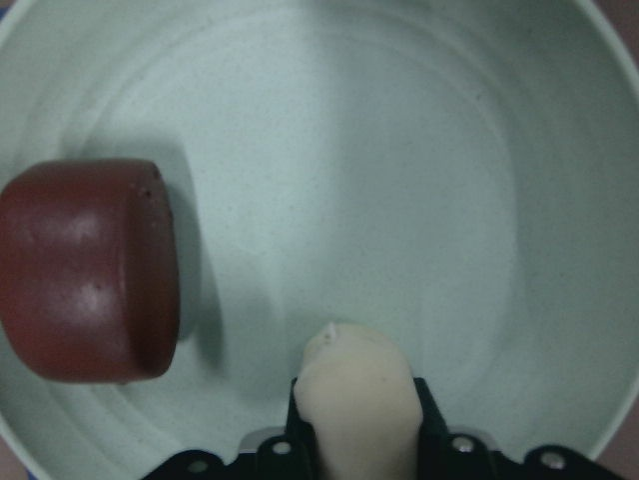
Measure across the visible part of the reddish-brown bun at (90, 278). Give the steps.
Physical size ≈ 5.7 cm
Opposite edges: (90, 161), (90, 382)
Size in pixels = 382 − 161 = 221 px
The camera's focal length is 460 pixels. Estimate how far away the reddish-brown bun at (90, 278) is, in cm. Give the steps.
Depth = focal length × physical size / size in pixels = 460 × 5.7 / 221 = 11.9 cm
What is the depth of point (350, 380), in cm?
12.1
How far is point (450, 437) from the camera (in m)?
0.12
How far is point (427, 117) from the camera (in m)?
0.14
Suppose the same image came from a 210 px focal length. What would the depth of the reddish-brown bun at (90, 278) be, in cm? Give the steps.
Depth = focal length × physical size / size in pixels = 210 × 5.7 / 221 = 5.4 cm
